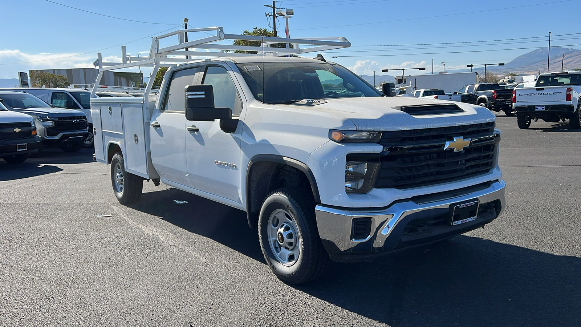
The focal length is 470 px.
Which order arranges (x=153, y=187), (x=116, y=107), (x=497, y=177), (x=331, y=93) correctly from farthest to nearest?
(x=153, y=187) → (x=116, y=107) → (x=331, y=93) → (x=497, y=177)

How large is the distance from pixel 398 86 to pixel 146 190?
39.9m

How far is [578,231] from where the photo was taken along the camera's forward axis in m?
5.13

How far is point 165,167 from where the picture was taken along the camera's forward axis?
576 cm

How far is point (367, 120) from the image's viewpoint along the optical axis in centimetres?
344

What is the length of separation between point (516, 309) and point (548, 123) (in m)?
18.3

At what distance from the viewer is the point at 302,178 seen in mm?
3969

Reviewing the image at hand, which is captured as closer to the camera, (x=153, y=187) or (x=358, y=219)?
(x=358, y=219)

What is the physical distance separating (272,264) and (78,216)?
11.7 feet

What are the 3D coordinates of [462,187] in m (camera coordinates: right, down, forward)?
(1.42, 0.20, 3.86)

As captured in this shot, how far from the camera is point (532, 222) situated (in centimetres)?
552

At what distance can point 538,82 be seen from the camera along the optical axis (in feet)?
57.2

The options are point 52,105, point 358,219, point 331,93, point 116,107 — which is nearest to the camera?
point 358,219

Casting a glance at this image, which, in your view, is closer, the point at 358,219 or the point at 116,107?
the point at 358,219

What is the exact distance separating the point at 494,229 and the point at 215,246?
3.16 m

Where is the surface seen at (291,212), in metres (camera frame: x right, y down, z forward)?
(0.00, 0.40, 3.85)

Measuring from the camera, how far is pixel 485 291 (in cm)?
376

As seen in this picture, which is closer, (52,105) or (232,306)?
(232,306)

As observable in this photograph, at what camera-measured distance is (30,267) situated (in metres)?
4.59

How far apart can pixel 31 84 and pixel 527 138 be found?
3086 inches

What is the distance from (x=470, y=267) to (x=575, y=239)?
1.46 meters

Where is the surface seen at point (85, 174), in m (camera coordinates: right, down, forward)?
(-4.43, 0.25, 10.09)

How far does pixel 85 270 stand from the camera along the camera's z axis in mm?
4465
